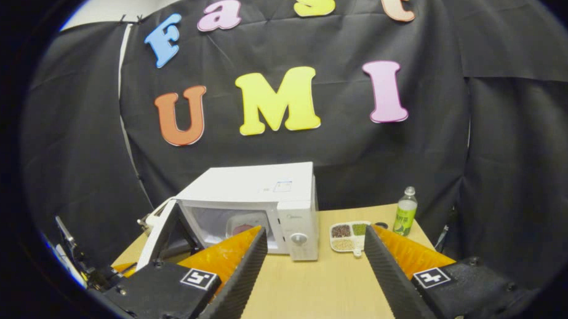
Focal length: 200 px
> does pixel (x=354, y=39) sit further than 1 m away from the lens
No
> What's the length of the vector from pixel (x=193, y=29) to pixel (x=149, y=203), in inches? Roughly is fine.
I get 49 in.
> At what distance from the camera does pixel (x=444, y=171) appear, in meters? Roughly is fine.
It's roughly 0.75 m from the lens.
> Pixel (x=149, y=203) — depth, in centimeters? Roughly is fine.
Roughly 110 cm from the viewpoint.
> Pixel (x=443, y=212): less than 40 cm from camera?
No
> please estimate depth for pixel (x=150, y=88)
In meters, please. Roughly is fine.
Roughly 0.87 m from the viewpoint.
